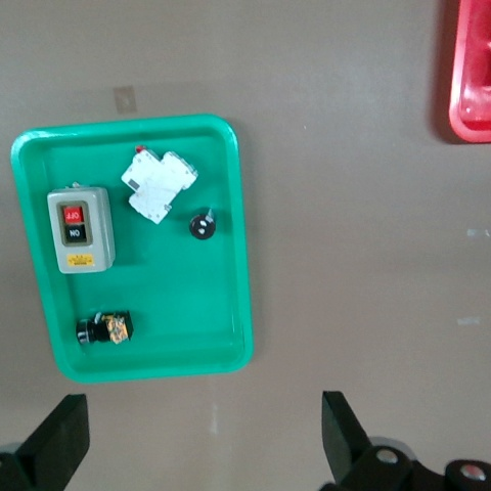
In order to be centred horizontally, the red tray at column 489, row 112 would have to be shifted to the left.
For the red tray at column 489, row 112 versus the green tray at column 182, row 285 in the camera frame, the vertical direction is up.
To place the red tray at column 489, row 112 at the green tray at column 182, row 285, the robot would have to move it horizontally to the left in the image.
